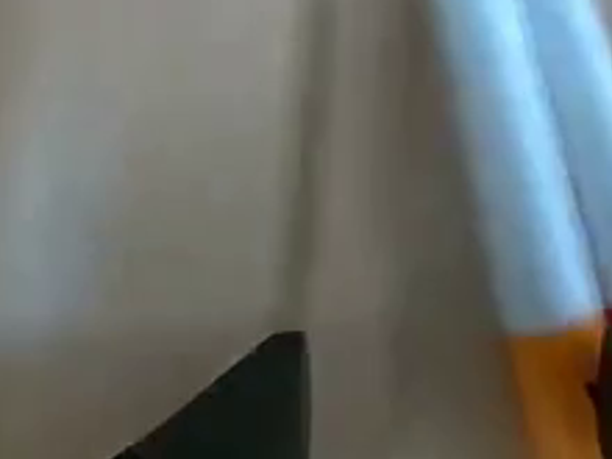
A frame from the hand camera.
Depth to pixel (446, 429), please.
It's roughly 11.9 cm from the lens.

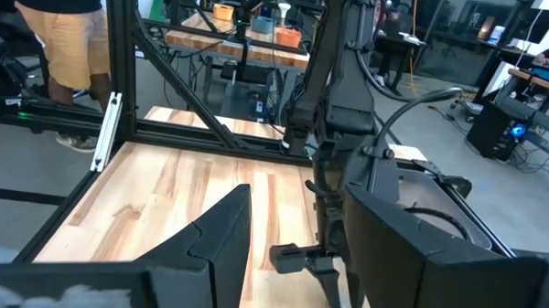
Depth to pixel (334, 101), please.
It's roughly 36.2 cm from the lens.

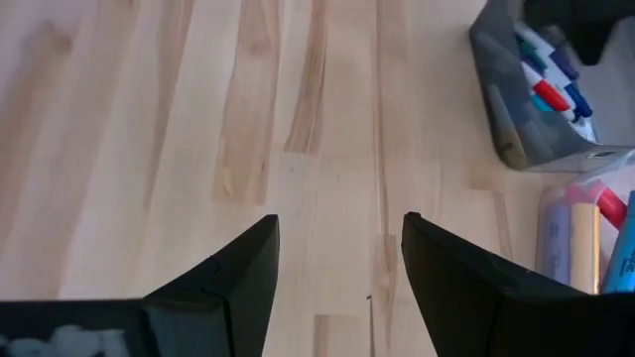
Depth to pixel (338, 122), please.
It's roughly 29.4 cm from the lens.

